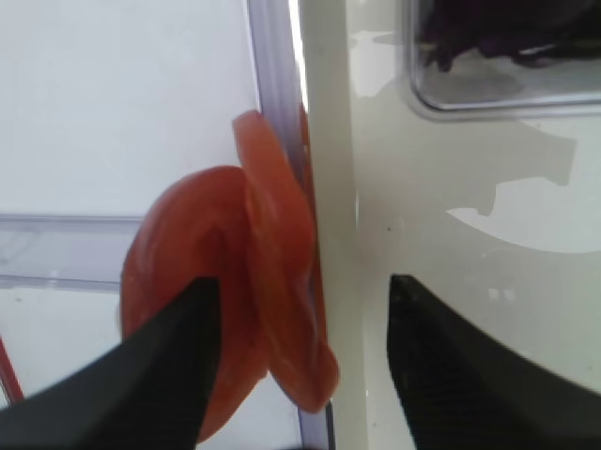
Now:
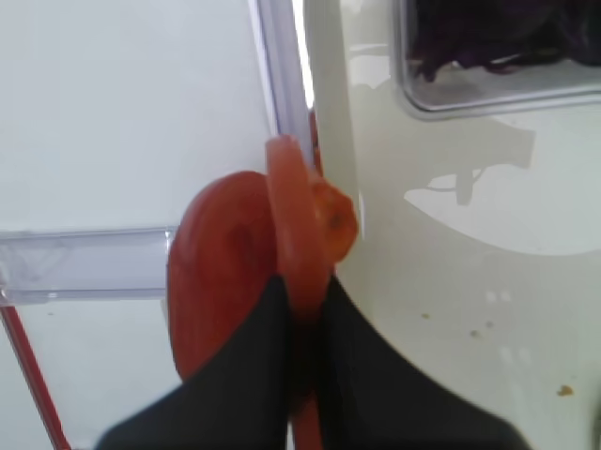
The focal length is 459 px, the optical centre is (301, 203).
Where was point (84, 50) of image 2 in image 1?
[53, 12]
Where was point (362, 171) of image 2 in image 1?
[361, 170]
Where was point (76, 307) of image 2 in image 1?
[45, 295]
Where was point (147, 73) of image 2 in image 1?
[123, 43]
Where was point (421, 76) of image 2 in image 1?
[433, 64]
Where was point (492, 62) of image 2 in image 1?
[521, 52]
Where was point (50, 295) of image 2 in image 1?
[16, 281]
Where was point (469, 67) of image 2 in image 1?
[492, 57]
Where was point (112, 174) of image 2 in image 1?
[83, 155]
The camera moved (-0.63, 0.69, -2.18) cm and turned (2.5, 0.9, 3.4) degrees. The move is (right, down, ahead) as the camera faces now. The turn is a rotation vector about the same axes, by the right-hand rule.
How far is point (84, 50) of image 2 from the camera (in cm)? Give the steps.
In image 1: (53, 12)
Lens distortion: small
With the camera's turn undone = (53, 12) rotated by (-2.5, -0.9, -3.4) degrees = (37, 49)
Disparity in x = 37 - 84 = -47 px
Pixels from centre = 37 - 301 = -264 px
Depth = (focal length * move right - pixels from centre * move ahead) / disparity = (459 * (-0.63) - (-264) * (-2.18)) / (-47) = (-289.17 - 575.52) / (-47) = -864.69 / (-47) = 18.4 cm
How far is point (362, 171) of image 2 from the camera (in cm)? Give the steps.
In image 1: (361, 170)
Lens distortion: small
With the camera's turn undone = (361, 170) rotated by (-2.5, -0.9, -3.4) degrees = (352, 187)
Disparity in y = 187 - 171 = 16 px
Pixels from centre = 187 - 203 = -16 px
Depth = (focal length * move down - pixels from centre * move ahead) / disparity = (459 * 0.69 - (-16) * (-2.18)) / 16 = (316.71 - 34.88) / 16 = 281.83 / 16 = 17.6 cm
